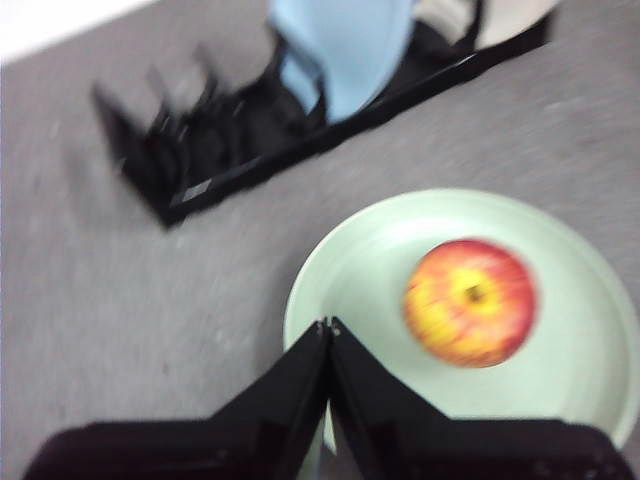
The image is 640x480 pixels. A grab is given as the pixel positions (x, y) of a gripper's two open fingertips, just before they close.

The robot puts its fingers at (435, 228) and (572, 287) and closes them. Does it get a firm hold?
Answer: No

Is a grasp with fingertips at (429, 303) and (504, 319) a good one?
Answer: No

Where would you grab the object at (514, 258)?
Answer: [[388, 296], [552, 327]]

